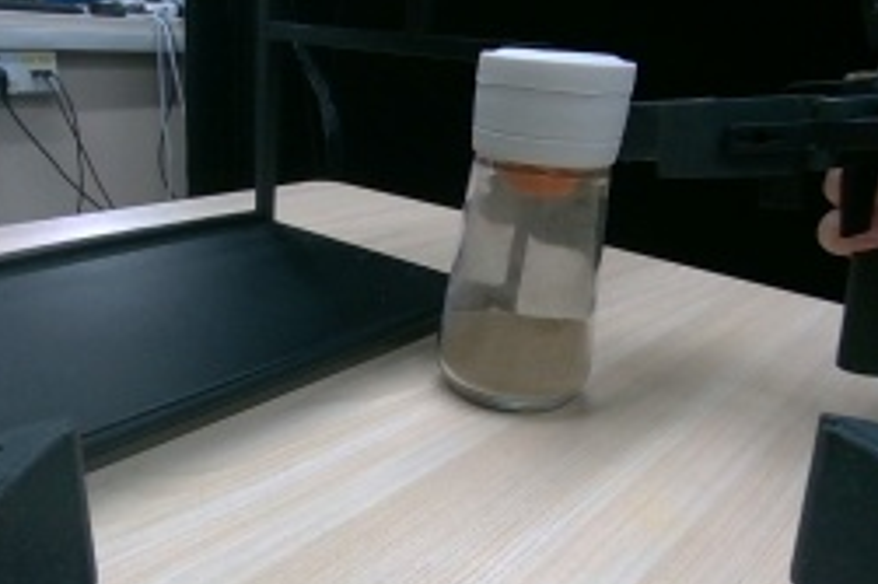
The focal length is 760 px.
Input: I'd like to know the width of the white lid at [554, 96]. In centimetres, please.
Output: around 3.7 centimetres
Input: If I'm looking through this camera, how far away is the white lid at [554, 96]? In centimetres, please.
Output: around 25.9 centimetres
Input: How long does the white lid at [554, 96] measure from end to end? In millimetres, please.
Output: around 54 millimetres
